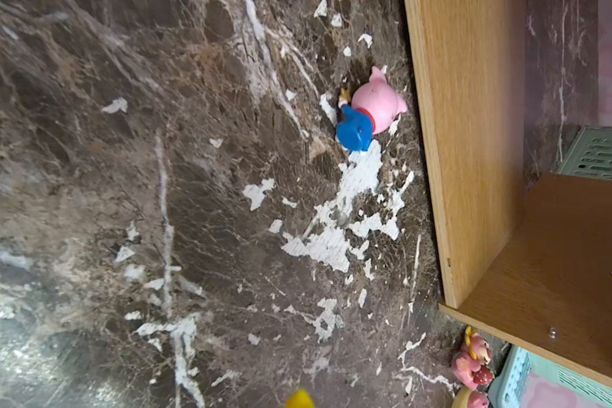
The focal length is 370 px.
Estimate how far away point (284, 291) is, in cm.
24.8
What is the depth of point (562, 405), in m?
0.741
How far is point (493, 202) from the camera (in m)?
0.378
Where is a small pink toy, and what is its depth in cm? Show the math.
Position in the image: (375, 108)
Edge pixels: (338, 139), (391, 87)
Span in pixels = √((391 - 338)² + (139 - 87)²) = 74 px
Actual span ≈ 4.4 cm
Distance from the camera = focal length · actual span / span in pixels = 370 · 4.4 / 74 = 22.0 cm
